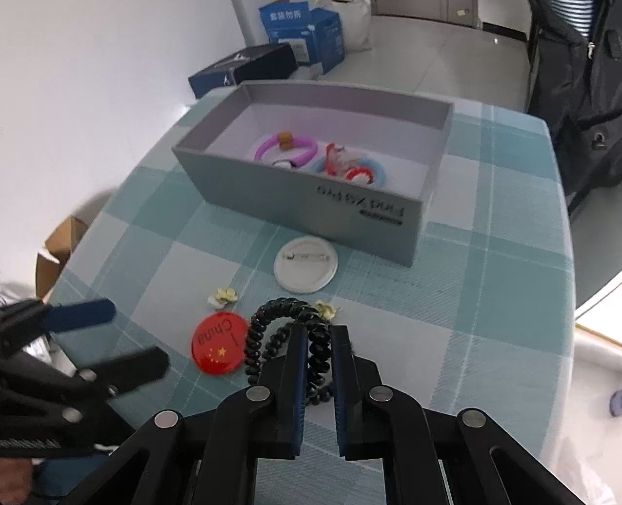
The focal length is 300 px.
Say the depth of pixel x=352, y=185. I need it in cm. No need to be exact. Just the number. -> 14
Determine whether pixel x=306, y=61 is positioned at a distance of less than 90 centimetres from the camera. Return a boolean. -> False
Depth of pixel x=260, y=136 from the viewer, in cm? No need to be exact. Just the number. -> 28
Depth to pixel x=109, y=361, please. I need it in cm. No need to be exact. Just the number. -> 11
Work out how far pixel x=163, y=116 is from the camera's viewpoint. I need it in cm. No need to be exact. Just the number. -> 94
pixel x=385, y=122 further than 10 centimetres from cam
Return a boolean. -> True
